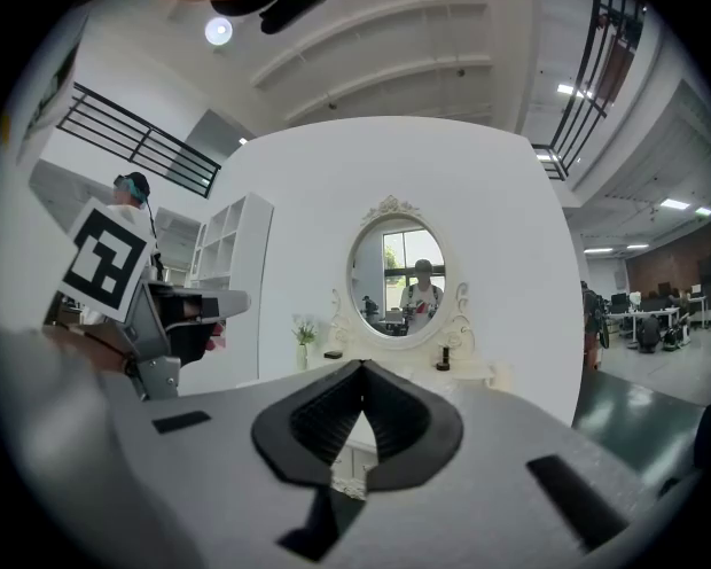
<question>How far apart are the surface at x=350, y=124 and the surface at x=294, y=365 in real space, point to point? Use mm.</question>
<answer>1865 millimeters</answer>
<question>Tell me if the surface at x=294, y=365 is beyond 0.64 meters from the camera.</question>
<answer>yes</answer>
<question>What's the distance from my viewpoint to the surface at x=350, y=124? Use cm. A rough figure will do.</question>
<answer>113 centimeters</answer>
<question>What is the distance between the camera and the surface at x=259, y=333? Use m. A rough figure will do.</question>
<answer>1.15 meters</answer>
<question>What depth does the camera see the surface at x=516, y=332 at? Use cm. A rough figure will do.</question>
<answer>52 centimeters</answer>
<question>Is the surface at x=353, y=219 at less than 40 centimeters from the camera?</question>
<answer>no</answer>
